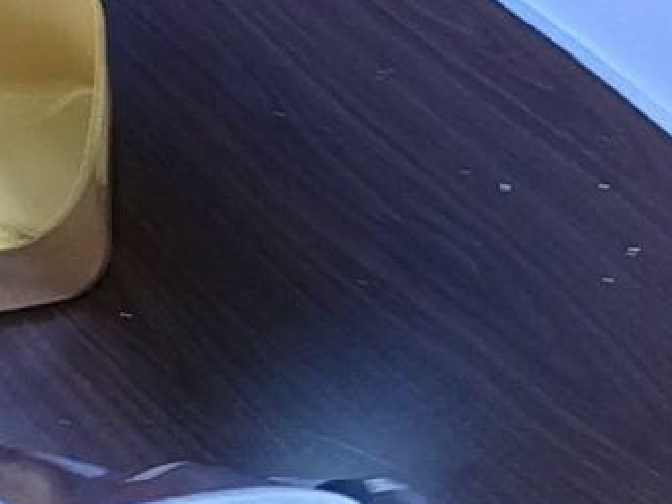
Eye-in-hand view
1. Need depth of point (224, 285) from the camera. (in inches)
17.6 in.
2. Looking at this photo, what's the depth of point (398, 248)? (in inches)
18.3 in.
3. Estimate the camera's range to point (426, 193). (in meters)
0.486 m.
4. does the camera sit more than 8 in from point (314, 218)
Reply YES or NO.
YES.
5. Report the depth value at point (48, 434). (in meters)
0.397 m.
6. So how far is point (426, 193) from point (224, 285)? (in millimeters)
161 mm.
